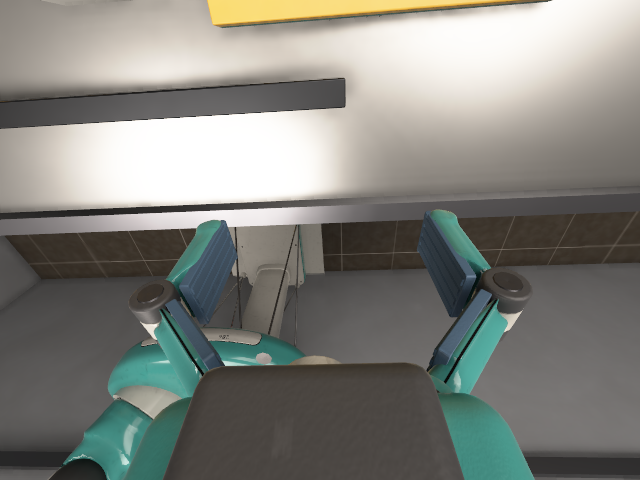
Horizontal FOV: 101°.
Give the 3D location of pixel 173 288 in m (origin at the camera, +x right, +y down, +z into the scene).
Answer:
(-0.053, 0.017, 0.095)

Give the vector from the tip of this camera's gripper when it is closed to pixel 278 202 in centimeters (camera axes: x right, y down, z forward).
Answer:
(-6.9, -5.7, 28.4)

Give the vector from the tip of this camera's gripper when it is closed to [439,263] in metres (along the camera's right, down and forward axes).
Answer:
(0.048, 0.013, -0.024)

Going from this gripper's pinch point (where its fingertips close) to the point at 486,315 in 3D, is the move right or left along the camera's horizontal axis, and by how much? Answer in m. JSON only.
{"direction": "right", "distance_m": 0.048}

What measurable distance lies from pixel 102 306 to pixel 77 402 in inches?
22.55

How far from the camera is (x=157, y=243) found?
1534 mm

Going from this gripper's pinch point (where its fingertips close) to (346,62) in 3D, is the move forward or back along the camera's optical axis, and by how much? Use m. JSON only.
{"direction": "forward", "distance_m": 0.183}

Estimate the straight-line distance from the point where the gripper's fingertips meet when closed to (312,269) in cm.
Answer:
128.5

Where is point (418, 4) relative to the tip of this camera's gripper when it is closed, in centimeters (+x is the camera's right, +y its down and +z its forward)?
(9.7, -23.4, 13.0)

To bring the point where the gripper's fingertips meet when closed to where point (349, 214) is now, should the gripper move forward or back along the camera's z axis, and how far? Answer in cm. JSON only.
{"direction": "forward", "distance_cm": 27.1}

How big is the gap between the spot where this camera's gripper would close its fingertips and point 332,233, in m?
1.329

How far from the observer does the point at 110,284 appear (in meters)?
1.636

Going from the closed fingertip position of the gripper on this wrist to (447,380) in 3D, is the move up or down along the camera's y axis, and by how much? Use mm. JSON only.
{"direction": "down", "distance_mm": 41}

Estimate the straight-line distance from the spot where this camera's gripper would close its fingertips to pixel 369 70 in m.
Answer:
0.283

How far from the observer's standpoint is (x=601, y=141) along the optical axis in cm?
36.2

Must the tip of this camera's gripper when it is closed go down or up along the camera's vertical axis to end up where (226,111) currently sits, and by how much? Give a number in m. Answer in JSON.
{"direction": "up", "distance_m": 0.150}

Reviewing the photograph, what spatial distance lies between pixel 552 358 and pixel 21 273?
283.5 centimetres

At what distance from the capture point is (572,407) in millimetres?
932

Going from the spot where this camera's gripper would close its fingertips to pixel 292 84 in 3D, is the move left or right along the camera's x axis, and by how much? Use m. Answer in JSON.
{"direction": "left", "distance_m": 0.033}

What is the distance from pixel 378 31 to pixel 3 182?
60.0 cm
